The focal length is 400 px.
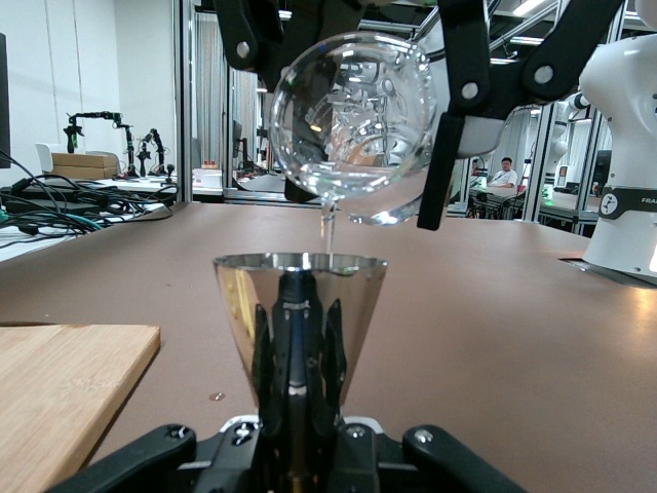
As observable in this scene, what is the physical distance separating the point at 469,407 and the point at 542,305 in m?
0.292

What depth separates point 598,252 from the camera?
71.5 cm

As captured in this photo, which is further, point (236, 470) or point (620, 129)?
point (620, 129)

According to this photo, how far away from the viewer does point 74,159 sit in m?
2.136

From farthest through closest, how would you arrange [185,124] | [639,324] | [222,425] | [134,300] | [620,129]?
[185,124] > [620,129] > [639,324] > [134,300] > [222,425]

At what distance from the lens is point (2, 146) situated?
2.741ft

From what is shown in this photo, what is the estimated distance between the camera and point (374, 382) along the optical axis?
0.985ft

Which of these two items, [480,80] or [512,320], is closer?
[480,80]

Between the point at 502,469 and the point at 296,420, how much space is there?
17.1 centimetres

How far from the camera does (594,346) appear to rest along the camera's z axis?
0.392 metres

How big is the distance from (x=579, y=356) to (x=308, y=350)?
35.9 cm

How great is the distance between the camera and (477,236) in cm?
102.6

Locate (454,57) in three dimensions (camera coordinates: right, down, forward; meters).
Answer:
(0.060, -0.095, 0.193)

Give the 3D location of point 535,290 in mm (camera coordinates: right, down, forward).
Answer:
(295, 56, 575)

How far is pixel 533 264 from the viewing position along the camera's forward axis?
0.734 m

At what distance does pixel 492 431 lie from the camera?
0.827ft

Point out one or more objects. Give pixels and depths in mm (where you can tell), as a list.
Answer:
- conical steel measuring cup (301, 282): 102 mm
- thin stream (330, 231)
- clear round glass (354, 113)

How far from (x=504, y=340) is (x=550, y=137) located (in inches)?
44.36
